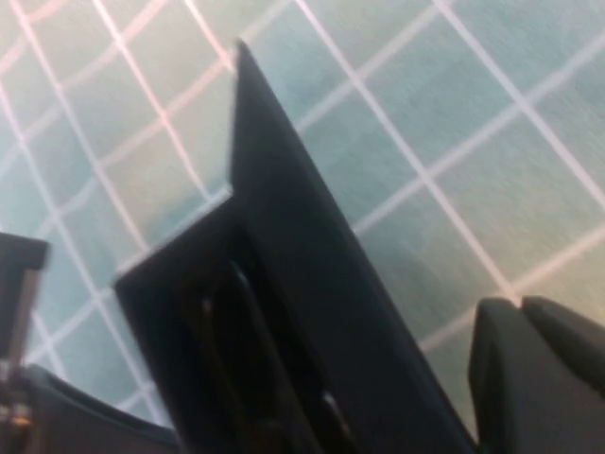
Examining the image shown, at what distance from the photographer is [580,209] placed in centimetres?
18.8

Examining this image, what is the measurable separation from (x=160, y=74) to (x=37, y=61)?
0.286 feet

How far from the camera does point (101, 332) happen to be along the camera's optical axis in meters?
0.27

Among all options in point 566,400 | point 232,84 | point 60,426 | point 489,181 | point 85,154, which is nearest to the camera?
point 566,400

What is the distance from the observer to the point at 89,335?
0.895ft

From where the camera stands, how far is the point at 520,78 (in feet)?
0.66

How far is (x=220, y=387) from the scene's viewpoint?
20.4 centimetres

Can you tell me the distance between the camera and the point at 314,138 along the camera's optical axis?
23.4 centimetres

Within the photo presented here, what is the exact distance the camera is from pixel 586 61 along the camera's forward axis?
0.633 ft

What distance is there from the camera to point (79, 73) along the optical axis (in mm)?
298

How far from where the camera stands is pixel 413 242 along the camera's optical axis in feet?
0.69

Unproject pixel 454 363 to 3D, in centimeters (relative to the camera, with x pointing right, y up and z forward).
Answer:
(5.6, -4.6, 20.0)

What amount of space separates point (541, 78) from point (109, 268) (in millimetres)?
202

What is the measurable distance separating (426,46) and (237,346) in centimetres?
13.3

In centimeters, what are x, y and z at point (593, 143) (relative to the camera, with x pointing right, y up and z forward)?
(9.8, 3.0, 18.9)

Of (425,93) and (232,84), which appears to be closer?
(425,93)

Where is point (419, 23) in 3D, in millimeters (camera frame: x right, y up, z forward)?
(48, 81, 221)

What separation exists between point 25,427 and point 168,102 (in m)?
0.15

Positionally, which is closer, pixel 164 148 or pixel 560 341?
pixel 560 341

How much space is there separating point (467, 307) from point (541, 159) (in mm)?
57

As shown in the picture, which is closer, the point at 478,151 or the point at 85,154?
the point at 478,151

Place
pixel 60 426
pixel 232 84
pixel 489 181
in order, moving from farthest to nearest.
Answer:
1. pixel 232 84
2. pixel 489 181
3. pixel 60 426

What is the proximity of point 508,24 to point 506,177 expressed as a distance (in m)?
0.06
